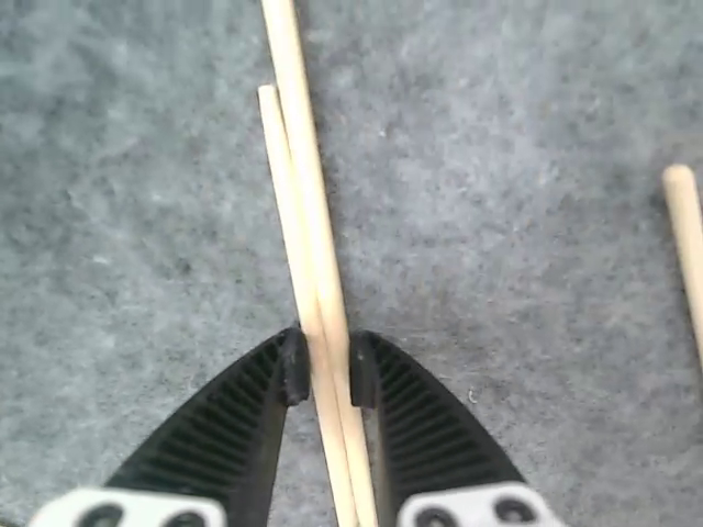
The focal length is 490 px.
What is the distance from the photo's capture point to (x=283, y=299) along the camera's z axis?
0.378 feet

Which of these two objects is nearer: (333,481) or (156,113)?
(156,113)

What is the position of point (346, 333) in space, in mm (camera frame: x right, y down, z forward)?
(-4, 16, 117)

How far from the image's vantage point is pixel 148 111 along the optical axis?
0.324ft

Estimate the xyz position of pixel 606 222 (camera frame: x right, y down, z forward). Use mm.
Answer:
(54, -9, 110)

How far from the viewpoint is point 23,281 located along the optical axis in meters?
0.112

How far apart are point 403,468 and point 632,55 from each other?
0.090 meters

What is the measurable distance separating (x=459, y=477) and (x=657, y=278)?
0.070 m

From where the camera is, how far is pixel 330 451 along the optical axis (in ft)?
0.425

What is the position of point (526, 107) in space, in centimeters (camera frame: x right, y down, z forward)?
(3.3, -3.2, 10.1)

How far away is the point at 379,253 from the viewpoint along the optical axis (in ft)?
0.366

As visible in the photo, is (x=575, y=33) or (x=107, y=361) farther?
(x=107, y=361)

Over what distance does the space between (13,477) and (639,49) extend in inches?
7.21

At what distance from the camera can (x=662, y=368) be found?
0.125 meters

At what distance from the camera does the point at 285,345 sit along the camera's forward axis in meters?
0.111

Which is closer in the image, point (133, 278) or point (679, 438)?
point (133, 278)

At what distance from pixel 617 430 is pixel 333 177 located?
3.98 inches

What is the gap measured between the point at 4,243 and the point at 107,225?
0.076 ft

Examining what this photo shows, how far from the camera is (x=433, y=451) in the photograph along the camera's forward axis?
8.8 centimetres

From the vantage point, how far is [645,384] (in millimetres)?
127
